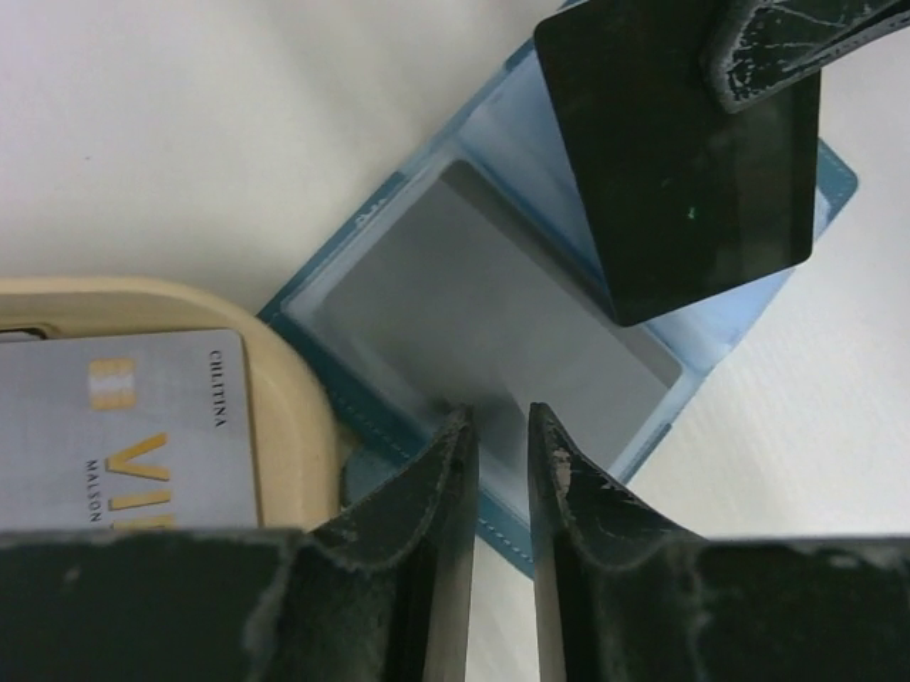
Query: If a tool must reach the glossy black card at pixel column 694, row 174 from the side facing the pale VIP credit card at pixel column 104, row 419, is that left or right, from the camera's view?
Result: left
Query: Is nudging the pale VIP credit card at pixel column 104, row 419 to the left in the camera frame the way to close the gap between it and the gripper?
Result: no
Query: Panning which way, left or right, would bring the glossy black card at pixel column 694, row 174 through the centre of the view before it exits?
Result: right
